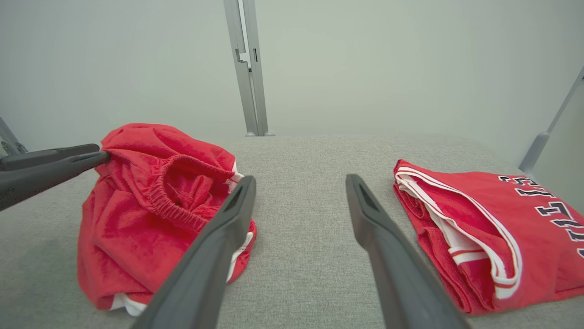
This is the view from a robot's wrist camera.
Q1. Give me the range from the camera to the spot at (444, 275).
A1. 20.2 cm

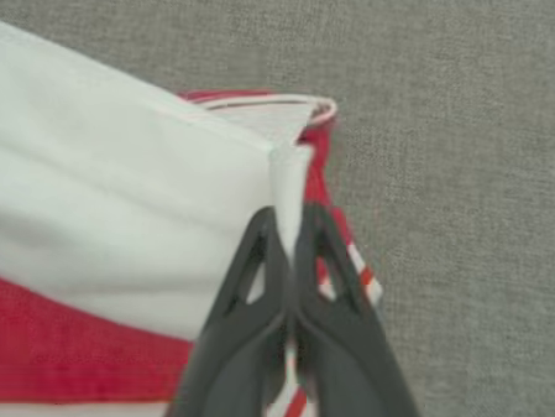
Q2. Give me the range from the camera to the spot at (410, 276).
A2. 17.2 cm

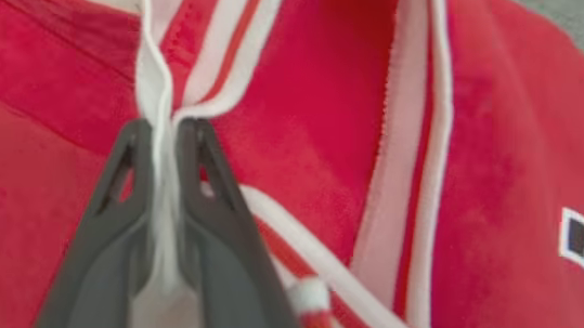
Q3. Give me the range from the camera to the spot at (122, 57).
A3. 16.2 cm

